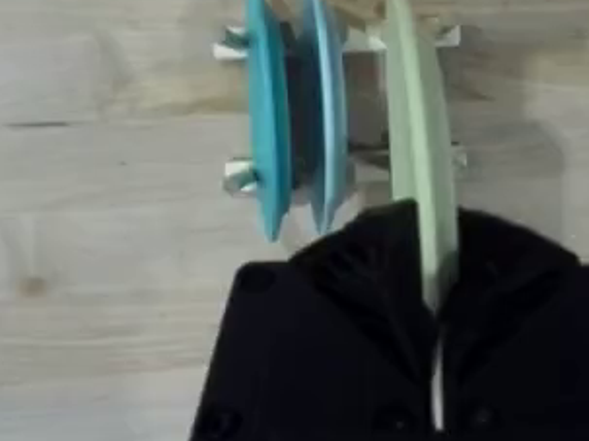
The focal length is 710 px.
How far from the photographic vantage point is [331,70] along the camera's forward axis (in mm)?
270

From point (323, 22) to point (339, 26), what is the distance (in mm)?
90

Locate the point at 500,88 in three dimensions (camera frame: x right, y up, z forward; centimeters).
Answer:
(11.2, 7.2, 37.3)

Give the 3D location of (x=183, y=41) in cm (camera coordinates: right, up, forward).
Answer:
(-5.6, 9.3, 38.2)

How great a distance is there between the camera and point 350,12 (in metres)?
0.369

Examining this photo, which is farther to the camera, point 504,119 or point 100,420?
point 100,420

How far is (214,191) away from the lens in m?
0.394

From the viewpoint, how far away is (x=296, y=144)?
11.86 inches

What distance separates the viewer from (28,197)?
15.79 inches

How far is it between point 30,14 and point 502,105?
9.79 inches

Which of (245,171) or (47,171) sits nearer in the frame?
(245,171)

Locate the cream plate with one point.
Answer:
(411,123)

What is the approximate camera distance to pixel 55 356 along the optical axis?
16.32 inches

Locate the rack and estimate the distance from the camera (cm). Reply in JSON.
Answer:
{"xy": [240, 177], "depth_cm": 37.5}

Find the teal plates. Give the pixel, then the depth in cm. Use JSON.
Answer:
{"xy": [267, 105], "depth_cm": 28.0}

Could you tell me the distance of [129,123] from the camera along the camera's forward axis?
391 millimetres

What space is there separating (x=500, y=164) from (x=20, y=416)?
0.957 ft

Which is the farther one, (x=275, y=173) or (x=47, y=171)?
(x=47, y=171)

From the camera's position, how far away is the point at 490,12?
0.367 m
